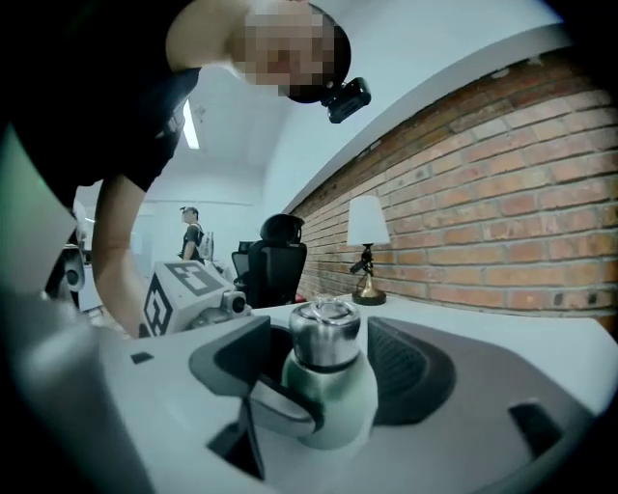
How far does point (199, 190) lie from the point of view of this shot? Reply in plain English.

From where the picture was taken, point (199, 190) is about 2.84 m away.

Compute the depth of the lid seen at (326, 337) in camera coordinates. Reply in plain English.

As far as I can tell, the lid seen at (326, 337) is 0.09 m from the camera.

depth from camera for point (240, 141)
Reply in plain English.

The distance between the camera and point (240, 141) comes out to 2.54 m.

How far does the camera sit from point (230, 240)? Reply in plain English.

The range from the camera to point (230, 240) is 3.06 m.

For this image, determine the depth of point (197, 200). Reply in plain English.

From where the picture was taken, point (197, 200) is about 2.82 m away.

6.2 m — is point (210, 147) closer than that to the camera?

Yes

